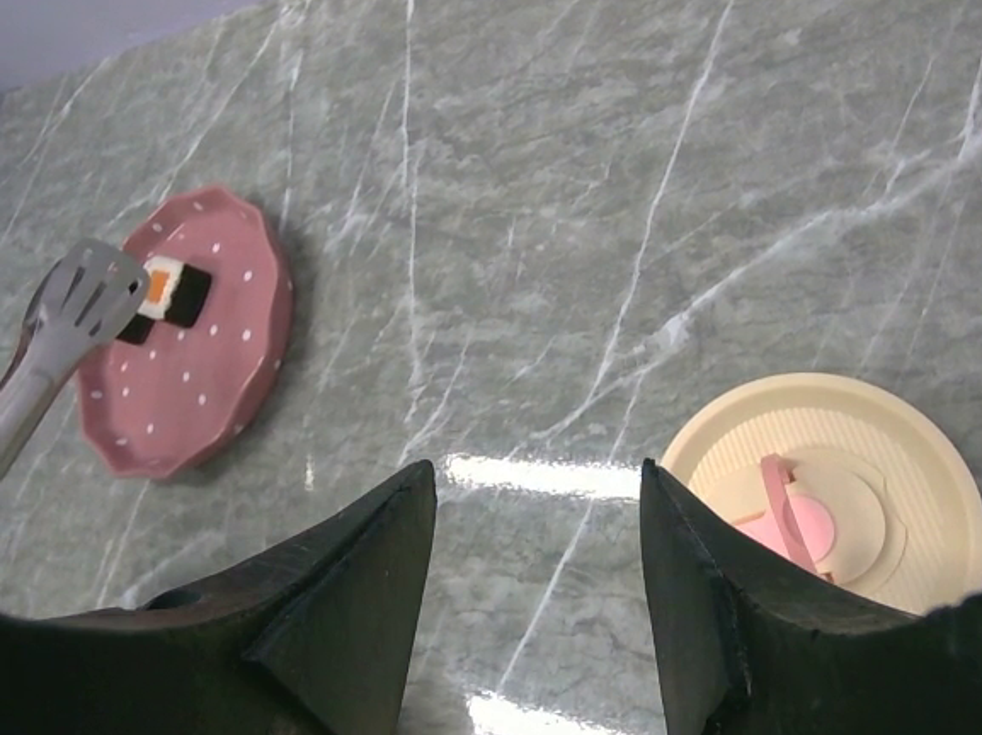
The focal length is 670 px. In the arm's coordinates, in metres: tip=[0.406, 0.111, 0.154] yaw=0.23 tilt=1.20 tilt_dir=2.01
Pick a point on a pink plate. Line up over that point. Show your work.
Pink plate: pixel (164, 400)
Spot straight below the gripper: (710, 526)
Error right in the picture ≈ -0.350 m
Error up in the picture ≈ 0.089 m
Picture right, in the arm's axes = (cos(yaw), sin(yaw)) = (cos(0.23), sin(0.23)) = (0.974, 0.228)
Picture up, in the arm's axes = (-sin(yaw), cos(yaw)) = (-0.228, 0.974)
Move = error right * picture right + error up * picture up = -0.350 * (0.974, 0.228) + 0.089 * (-0.228, 0.974) = (-0.361, 0.007) m
New position = tip + move = (0.406, 0.111) + (-0.361, 0.007) = (0.045, 0.118) m
Distance to move = sqrt((-0.361)^2 + 0.007^2) = 0.361 m
Already lined up (within 0.02 m)? 0.361 >= 0.02, so no
